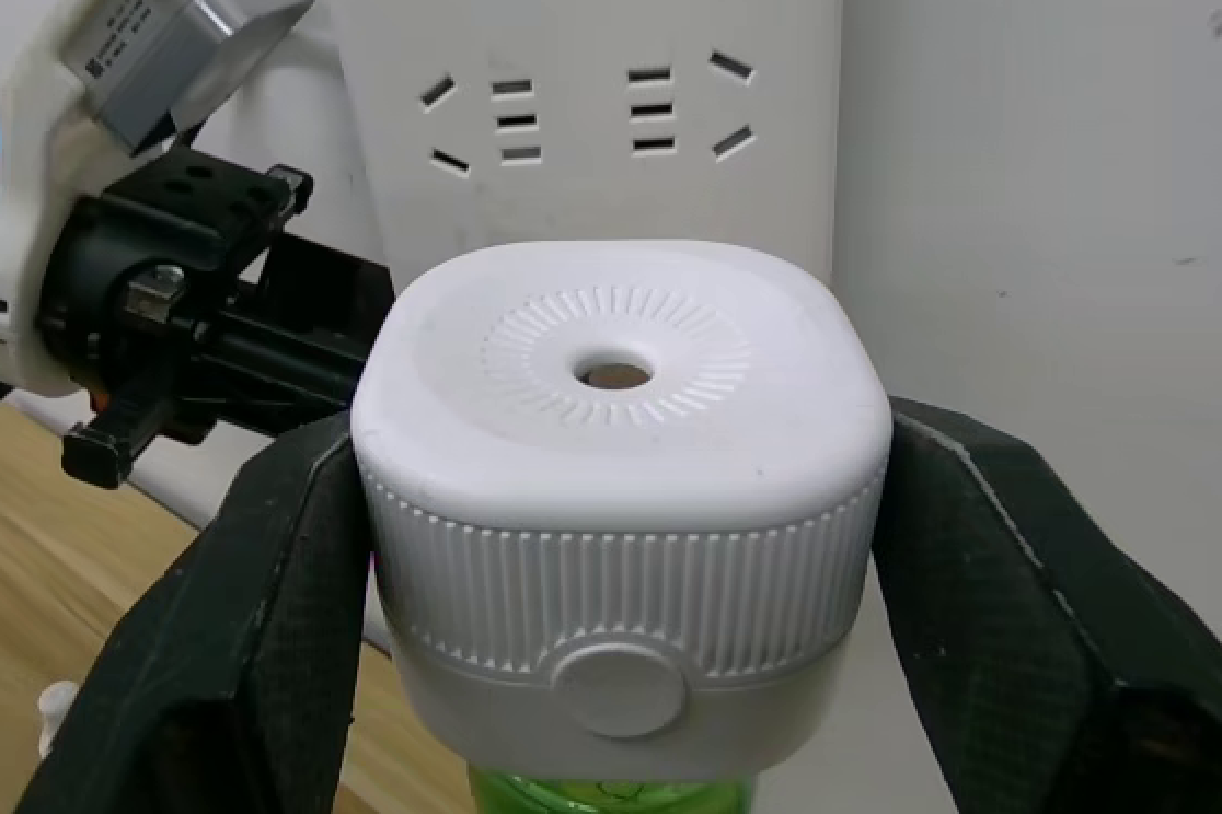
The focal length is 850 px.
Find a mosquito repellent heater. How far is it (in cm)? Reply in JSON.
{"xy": [618, 473], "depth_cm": 7.7}
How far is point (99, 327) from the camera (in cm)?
17.5
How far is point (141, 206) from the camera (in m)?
0.179
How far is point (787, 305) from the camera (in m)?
0.104
